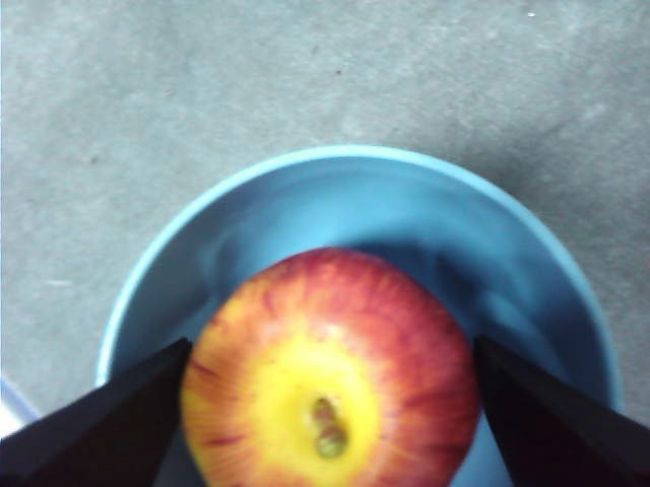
Are the camera and point (164, 204) separated by more than 30 cm? Write 1 for yes and 0 for no. 0
Please compare the bowl near (335, 193) and the apple near (330, 370) and say which is nearer to the camera. The apple
What is the depth value of point (338, 213)? 13.8 cm
